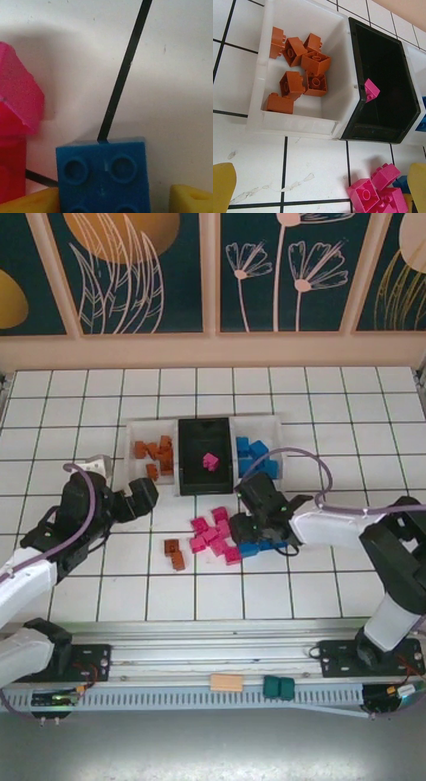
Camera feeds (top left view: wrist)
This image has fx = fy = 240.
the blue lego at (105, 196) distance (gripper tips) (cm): 1.4
